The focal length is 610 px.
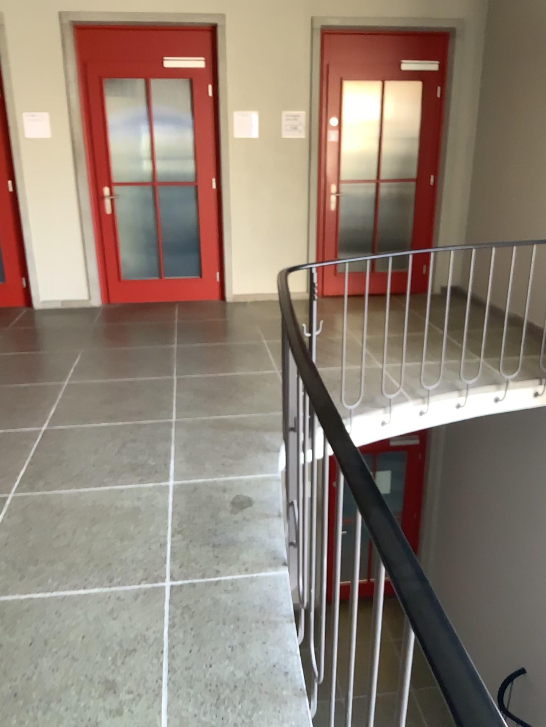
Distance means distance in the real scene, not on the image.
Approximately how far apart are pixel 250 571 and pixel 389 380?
2050 millimetres

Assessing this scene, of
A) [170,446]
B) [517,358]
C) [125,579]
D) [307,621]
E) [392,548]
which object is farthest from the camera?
[517,358]

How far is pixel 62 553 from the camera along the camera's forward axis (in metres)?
2.30

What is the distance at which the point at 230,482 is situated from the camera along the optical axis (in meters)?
2.77

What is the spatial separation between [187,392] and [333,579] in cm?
259

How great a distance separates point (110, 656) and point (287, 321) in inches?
51.0

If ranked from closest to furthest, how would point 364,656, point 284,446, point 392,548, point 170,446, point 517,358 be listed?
point 392,548, point 364,656, point 284,446, point 170,446, point 517,358

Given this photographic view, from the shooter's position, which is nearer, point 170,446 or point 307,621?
point 307,621

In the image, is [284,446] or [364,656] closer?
[364,656]

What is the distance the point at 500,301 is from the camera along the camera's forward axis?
367 centimetres

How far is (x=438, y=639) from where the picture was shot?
72cm

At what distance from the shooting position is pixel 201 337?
483cm

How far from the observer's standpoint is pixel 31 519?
2.51 m

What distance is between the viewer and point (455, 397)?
3.84 metres

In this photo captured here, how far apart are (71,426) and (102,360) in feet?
3.43

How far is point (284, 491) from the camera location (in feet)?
5.84

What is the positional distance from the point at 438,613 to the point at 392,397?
10.1ft

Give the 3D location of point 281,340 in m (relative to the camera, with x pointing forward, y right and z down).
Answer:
(2.33, 0.03, -0.08)

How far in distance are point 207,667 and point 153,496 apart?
38.0 inches

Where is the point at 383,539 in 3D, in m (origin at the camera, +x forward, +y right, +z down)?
(0.90, 0.16, 0.26)

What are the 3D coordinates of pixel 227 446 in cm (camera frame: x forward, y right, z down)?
(310, -24, 43)

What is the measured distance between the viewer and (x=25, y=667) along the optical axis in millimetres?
1809
